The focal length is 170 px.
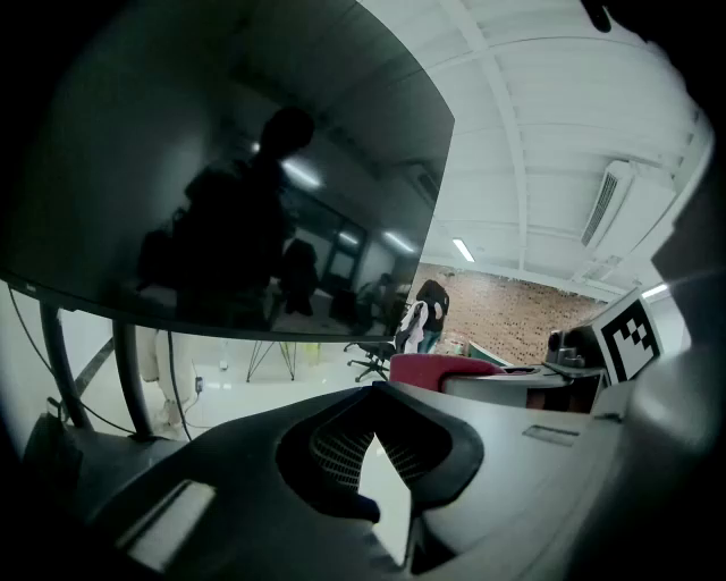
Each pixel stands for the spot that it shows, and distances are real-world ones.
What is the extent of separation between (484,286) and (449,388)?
4.366 m

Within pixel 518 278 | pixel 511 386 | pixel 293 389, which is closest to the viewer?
pixel 511 386

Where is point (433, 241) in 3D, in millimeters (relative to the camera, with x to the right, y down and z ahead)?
(1689, -1316, 4037)

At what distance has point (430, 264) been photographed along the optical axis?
4.656 meters

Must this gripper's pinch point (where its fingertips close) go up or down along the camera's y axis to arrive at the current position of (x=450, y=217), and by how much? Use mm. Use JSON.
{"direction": "up", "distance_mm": 1445}

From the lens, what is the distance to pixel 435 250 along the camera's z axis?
4.506m

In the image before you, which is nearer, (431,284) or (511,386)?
(511,386)

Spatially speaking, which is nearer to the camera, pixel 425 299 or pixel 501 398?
pixel 501 398

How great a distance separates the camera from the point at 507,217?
6.762 ft

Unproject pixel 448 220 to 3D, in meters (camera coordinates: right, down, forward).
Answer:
(1.561, -1.387, 2.940)

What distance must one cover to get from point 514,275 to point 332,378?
13.500ft

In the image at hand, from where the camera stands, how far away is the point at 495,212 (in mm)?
2125

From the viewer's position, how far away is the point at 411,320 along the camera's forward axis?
79.10 inches

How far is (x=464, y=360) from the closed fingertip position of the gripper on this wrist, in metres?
0.097

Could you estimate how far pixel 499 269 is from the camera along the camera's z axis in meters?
3.366

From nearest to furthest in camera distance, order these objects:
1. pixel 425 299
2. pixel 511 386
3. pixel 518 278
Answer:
pixel 511 386 → pixel 425 299 → pixel 518 278

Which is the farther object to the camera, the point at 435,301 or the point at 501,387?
the point at 435,301

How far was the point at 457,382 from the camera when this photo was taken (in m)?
0.135

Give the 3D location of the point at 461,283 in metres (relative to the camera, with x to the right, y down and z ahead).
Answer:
(2.365, -0.265, 3.974)

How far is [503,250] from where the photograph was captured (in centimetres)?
302.0

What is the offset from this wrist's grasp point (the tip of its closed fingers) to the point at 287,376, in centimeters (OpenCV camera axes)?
(-76.7, 74.5, 137.8)

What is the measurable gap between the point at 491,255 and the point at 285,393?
4.529 meters

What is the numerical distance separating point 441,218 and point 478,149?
5.602 ft

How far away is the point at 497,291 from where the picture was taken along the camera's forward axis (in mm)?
3337

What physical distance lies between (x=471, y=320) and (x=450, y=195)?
8.970 ft

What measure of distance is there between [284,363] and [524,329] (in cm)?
427.2

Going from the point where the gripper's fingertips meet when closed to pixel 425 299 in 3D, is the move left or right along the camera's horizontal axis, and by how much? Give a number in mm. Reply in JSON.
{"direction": "right", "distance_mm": 745}
